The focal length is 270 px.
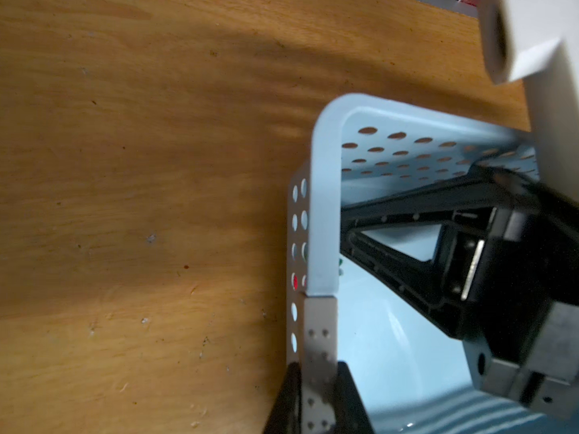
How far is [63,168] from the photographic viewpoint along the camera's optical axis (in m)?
0.153

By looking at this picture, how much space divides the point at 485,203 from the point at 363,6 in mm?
217

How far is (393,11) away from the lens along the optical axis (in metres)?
0.248

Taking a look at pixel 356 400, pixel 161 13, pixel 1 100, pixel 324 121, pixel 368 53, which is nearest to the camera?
pixel 356 400

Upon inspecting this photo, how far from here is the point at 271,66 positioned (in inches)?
7.89

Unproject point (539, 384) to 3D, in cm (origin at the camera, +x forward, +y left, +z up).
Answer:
(8.7, -8.7, -5.4)

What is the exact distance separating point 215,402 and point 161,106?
0.169 metres

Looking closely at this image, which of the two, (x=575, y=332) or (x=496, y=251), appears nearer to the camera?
(x=575, y=332)

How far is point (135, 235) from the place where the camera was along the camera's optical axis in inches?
6.22

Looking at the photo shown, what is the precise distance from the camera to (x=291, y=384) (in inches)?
3.17

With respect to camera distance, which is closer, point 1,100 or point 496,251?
point 496,251

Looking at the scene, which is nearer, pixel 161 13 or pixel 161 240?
pixel 161 240

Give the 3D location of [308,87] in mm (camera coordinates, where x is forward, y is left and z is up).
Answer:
(208, -16, 93)

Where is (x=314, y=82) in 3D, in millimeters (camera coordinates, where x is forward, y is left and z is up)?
(210, -21, 98)

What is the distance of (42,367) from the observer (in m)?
0.139

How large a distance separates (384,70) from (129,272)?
24.1 centimetres

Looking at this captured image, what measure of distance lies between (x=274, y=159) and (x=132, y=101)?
9.0 cm

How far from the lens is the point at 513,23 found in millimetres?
86

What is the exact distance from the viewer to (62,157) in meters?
0.154

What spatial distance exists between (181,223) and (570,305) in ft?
0.581

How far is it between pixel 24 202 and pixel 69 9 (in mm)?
107

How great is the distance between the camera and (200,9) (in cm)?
19.0

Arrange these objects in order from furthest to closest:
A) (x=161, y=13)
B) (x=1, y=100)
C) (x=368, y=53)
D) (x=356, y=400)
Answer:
(x=368, y=53) → (x=161, y=13) → (x=1, y=100) → (x=356, y=400)
